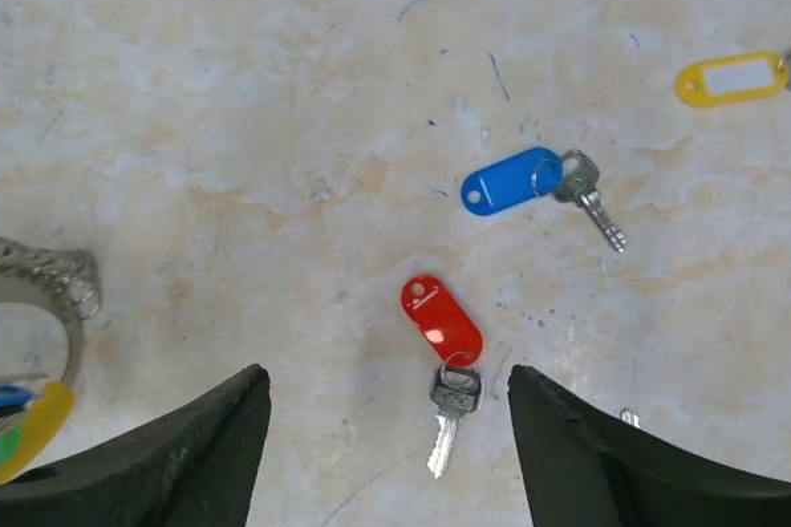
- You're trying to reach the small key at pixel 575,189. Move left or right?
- That's right.
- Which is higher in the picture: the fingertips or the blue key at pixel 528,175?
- In the picture, the blue key at pixel 528,175 appears higher than the fingertips.
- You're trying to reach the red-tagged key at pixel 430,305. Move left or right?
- That's right.
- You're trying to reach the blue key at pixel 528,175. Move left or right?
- That's right.
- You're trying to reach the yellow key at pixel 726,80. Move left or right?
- That's right.
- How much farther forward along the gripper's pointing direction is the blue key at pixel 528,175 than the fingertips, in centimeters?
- Roughly 12.0 cm ahead of the tips.
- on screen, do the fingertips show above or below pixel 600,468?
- In the camera image, the fingertips are above pixel 600,468.
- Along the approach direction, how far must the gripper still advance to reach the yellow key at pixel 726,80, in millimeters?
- It's 153 mm.
